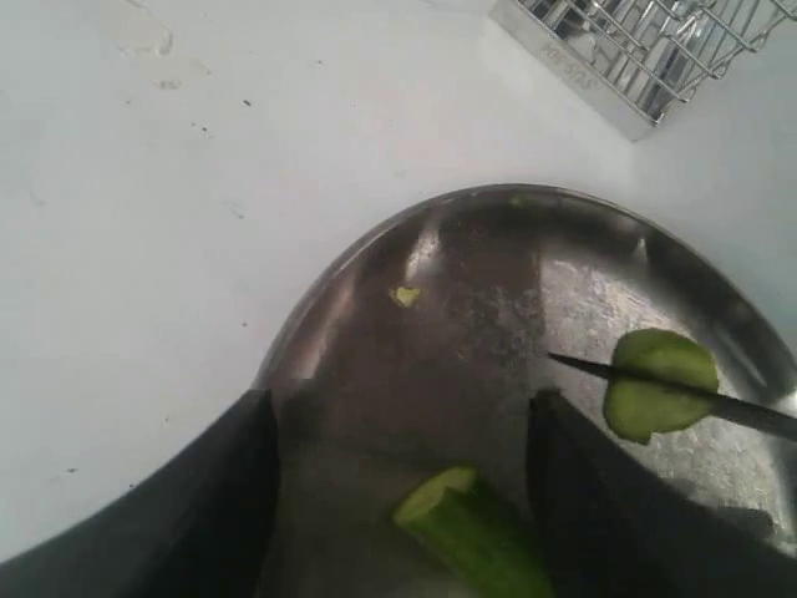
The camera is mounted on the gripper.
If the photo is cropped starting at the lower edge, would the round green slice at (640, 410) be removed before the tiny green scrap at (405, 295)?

yes

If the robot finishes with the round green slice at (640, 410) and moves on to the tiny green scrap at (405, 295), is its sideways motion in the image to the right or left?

left

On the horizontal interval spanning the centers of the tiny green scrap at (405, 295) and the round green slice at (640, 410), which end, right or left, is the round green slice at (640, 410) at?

right

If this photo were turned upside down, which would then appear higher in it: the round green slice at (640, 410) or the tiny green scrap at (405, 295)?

the round green slice

